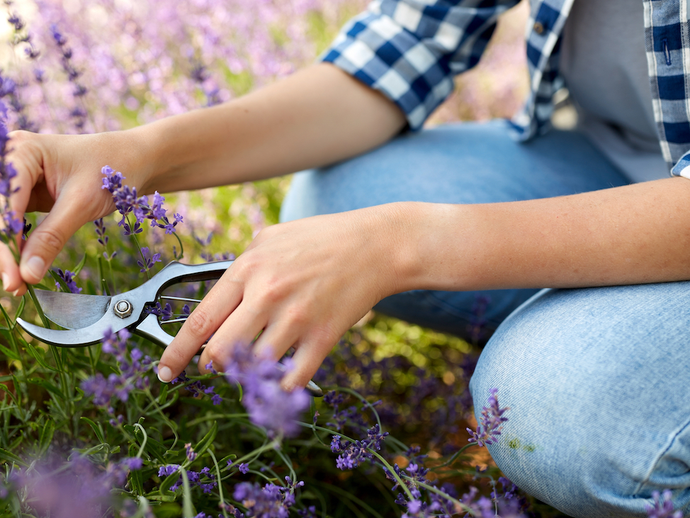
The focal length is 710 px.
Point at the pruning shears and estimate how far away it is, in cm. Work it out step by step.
Position in the image: (121, 312)
Edges: (17, 319), (317, 385)
Span in the image = sqrt((317 - 17)**2 + (385 - 319)**2) = 307 px
Actual span ~ 20.0 cm
Depth = focal length * actual span / span in the image = 710 * 20.0 / 307 = 46.3 cm
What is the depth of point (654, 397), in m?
0.425
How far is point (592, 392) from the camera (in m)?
0.433
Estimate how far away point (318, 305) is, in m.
0.439
